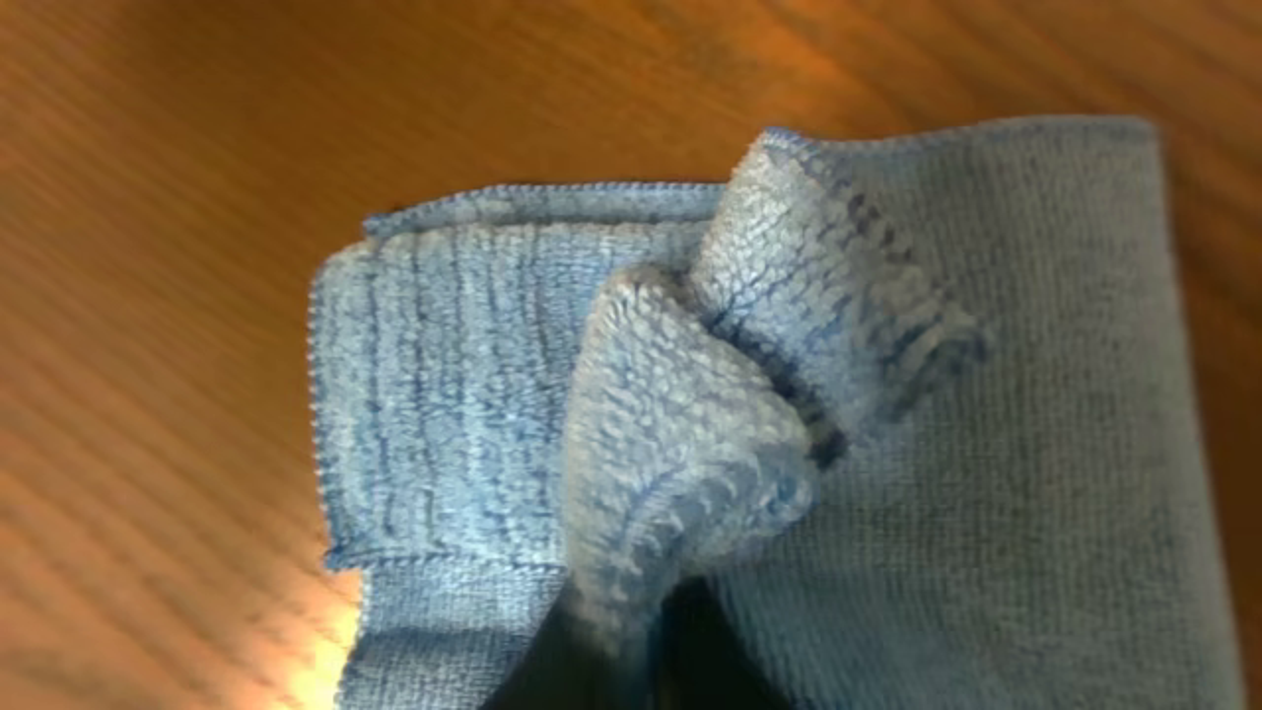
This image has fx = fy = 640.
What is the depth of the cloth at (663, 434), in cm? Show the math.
True size ≈ 17.5 cm
Opposite edges: (319, 451), (1193, 410)
Apparent size = √((1193 - 319)² + (451 - 410)²) = 875 px
Depth = focal length · true size / apparent size = 640 · 17.5 / 875 = 12.8 cm
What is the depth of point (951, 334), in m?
0.095
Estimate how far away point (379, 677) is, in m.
0.123
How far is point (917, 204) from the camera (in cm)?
13.2
